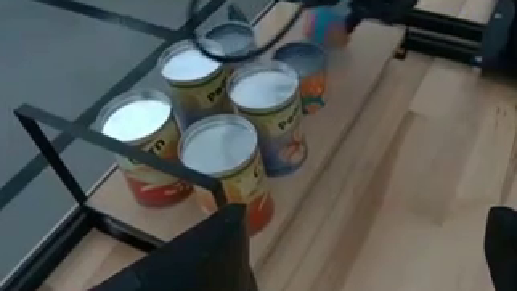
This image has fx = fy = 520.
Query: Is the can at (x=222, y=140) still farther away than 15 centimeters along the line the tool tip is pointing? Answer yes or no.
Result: Yes
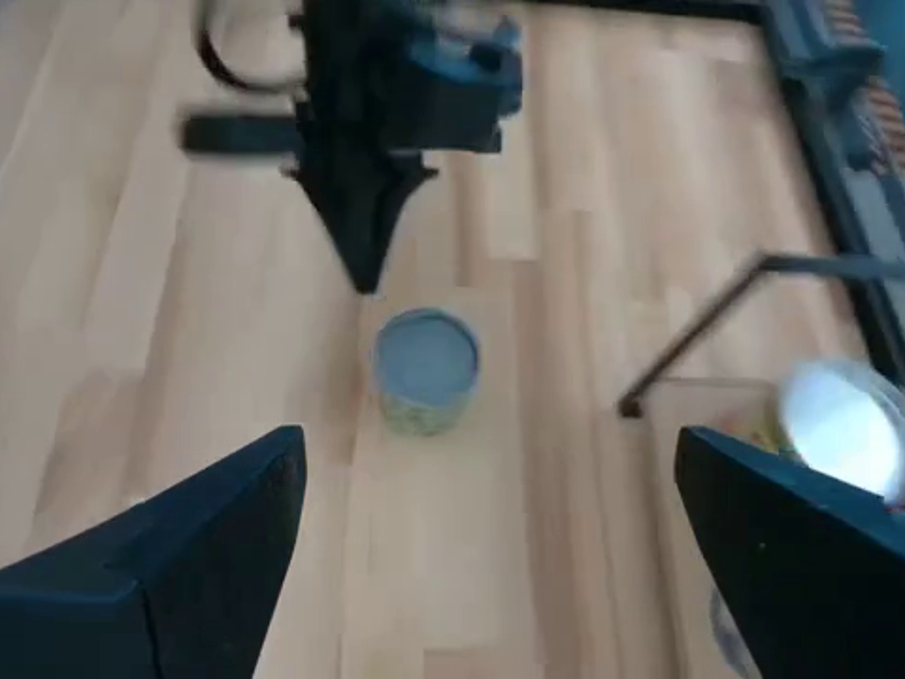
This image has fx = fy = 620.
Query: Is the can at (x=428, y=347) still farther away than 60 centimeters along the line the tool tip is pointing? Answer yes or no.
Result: No
